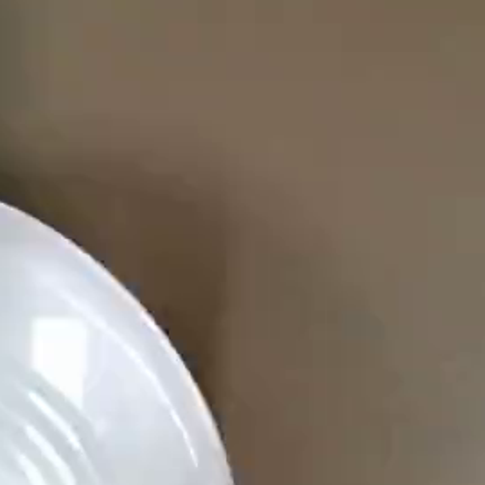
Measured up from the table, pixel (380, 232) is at 0.0 centimeters.
